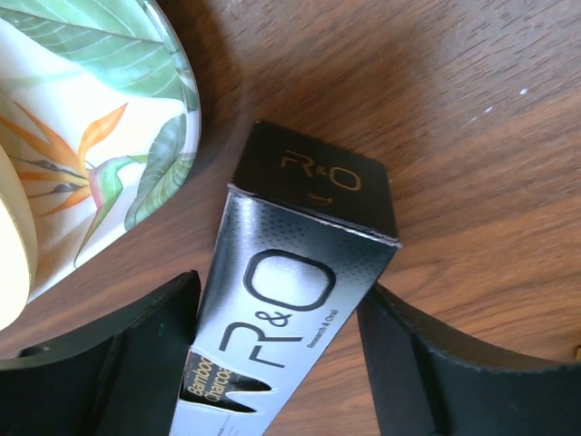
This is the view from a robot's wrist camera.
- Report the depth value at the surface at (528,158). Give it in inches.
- Approx. 4.5 in
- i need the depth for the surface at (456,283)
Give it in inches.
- Approx. 6.0 in
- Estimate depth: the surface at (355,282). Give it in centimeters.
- Approx. 9.7 cm
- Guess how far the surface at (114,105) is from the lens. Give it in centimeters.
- Approx. 11.7 cm
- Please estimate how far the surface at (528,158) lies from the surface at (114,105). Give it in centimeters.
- Approx. 13.7 cm
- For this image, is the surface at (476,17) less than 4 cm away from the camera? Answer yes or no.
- No
